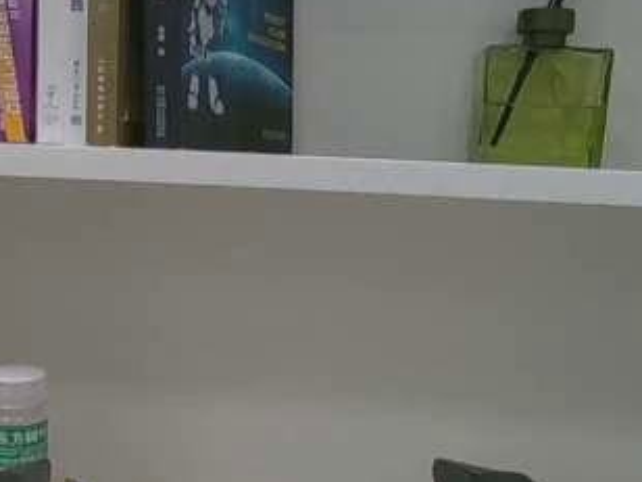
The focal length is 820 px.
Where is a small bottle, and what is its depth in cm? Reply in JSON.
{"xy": [542, 107], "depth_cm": 58.7}
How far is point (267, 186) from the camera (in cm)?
35.3
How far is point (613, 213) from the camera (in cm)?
61.1
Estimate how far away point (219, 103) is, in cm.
52.1
